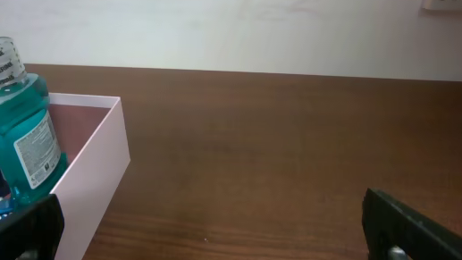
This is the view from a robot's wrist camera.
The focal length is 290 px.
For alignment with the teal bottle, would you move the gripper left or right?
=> left
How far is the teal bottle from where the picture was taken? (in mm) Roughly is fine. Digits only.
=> 239
